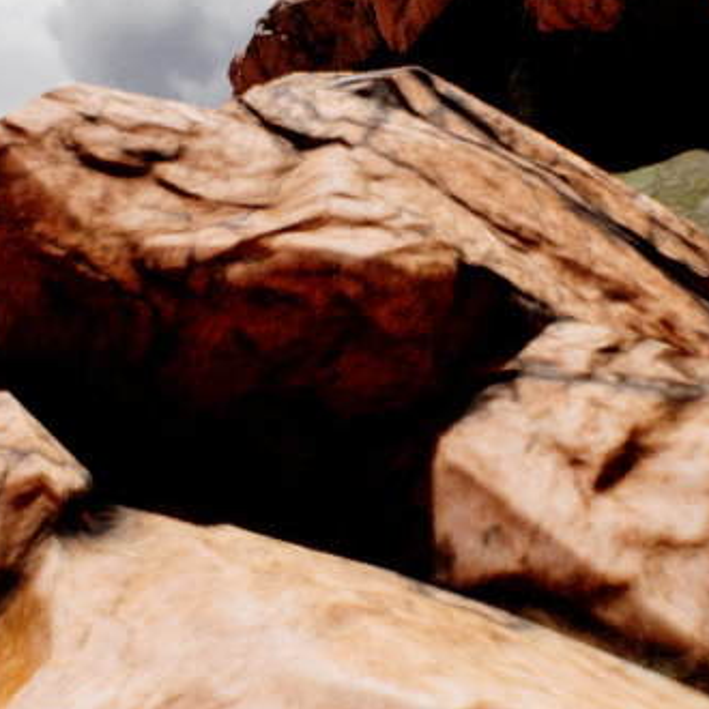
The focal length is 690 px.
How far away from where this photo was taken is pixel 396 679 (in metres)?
3.68

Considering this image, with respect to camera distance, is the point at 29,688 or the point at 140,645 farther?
the point at 140,645

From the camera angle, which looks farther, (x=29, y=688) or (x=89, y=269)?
(x=89, y=269)

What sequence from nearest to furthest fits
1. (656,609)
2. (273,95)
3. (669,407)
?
(656,609), (669,407), (273,95)

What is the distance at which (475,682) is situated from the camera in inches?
146

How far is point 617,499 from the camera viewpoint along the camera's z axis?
5.86 m

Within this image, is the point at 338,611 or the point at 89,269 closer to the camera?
the point at 338,611

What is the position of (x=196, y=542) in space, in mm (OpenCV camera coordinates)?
(-1365, 1545, 5952)

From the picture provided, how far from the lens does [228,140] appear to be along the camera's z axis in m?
9.06

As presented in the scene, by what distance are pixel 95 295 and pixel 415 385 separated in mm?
3440

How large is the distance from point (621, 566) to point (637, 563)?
0.34 ft

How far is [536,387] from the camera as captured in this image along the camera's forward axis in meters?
6.94

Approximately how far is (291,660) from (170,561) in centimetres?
198

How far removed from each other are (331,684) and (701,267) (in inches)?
431

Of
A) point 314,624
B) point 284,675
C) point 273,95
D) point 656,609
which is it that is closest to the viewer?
point 284,675

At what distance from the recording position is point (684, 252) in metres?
12.3

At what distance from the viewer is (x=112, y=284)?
7064mm

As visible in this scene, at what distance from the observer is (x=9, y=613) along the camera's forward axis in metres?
4.64

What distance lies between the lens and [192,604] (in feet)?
15.7

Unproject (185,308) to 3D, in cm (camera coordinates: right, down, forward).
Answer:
(-176, -50, 692)

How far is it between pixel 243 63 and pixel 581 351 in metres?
61.3

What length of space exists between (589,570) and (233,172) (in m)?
5.93

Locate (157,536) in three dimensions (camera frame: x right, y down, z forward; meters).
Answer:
(-1.72, 1.52, 6.02)
